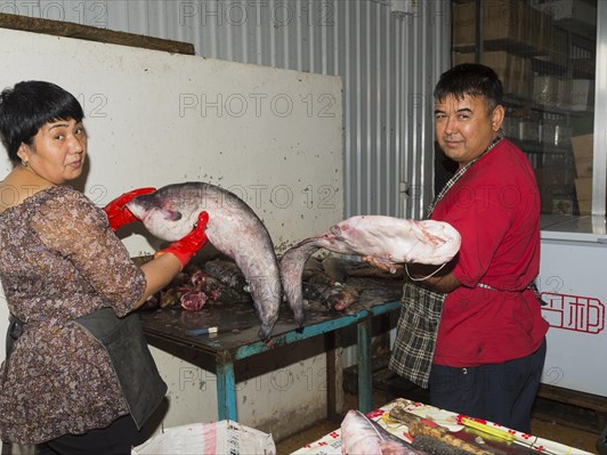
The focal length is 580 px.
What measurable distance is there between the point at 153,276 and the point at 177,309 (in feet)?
3.00

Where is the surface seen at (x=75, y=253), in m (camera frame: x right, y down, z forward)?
(-0.79, 0.09, 2.00)

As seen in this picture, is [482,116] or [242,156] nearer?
[482,116]

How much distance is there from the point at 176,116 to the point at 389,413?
221 cm

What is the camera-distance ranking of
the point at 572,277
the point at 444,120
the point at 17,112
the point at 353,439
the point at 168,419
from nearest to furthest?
the point at 353,439 → the point at 17,112 → the point at 444,120 → the point at 168,419 → the point at 572,277

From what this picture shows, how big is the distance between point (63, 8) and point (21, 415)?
2363 mm

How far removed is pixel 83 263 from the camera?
202 cm

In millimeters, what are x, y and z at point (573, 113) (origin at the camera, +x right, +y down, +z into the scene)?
(2716, -1149, 5916)

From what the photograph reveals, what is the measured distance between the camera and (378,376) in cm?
495

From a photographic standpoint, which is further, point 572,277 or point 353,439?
point 572,277

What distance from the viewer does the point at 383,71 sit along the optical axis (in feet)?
18.5

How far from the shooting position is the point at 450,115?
2.42m

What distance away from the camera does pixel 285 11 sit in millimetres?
4576

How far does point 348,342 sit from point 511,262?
9.86ft

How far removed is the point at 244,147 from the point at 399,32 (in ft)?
9.22

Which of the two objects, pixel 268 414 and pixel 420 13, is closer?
pixel 268 414

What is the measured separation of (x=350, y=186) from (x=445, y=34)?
233 centimetres

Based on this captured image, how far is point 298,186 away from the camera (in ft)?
13.4

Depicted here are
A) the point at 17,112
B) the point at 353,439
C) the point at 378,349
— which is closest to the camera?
the point at 353,439

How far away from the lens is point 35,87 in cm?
211

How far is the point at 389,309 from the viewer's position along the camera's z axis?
3.21 metres

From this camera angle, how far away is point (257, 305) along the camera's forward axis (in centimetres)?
277

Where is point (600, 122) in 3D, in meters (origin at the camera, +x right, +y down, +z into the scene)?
(2.86, -1.01, 5.65)
